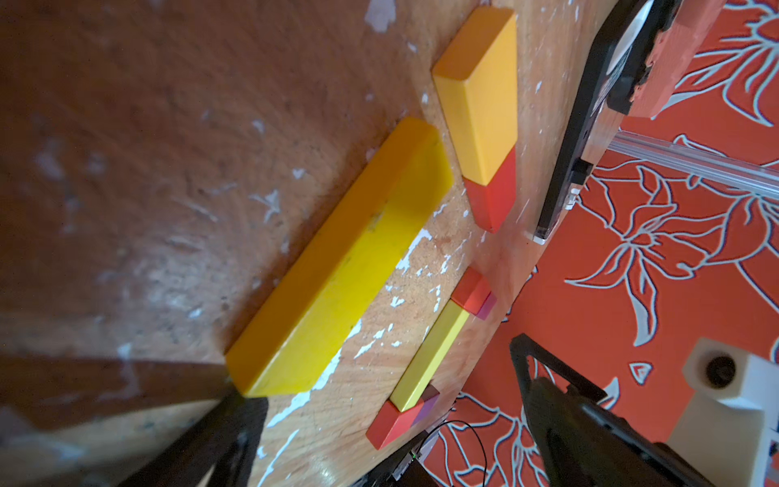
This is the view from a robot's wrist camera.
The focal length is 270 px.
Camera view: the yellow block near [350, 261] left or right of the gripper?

left

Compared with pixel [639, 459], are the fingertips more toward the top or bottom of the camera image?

top

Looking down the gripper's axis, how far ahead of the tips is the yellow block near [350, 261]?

approximately 0.008 metres

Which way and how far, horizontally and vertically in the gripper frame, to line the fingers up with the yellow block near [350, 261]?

left: 0.013 metres, then up: 0.045 metres

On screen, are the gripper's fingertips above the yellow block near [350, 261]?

no

